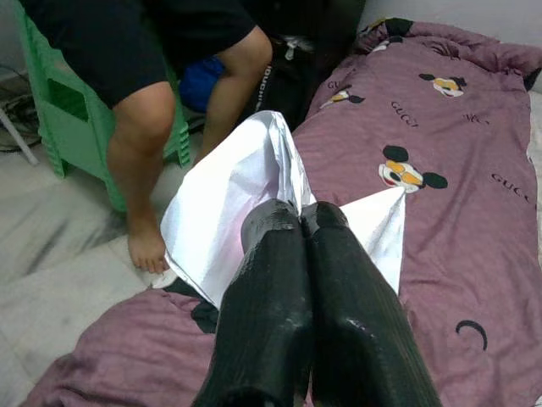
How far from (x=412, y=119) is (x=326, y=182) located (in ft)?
1.147

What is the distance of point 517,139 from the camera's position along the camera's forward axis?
80.5cm

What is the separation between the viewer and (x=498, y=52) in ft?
3.295

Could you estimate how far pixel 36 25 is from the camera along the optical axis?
0.643 m

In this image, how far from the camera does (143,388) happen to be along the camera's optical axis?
1.011 feet

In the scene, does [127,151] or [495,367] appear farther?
[127,151]

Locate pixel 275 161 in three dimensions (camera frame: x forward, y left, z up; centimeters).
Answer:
(11.5, -0.1, 1.3)

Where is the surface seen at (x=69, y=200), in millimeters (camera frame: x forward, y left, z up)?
(1057, 625, 4)

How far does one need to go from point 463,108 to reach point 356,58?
1.218ft

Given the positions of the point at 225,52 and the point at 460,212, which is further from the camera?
the point at 225,52

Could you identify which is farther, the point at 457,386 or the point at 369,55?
the point at 369,55

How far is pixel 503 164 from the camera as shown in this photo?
2.342 feet

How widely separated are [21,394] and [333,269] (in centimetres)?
93.2

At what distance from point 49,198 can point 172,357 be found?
94.2 centimetres

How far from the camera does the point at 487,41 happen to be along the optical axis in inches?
40.57

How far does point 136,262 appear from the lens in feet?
3.032

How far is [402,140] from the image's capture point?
71.4 centimetres
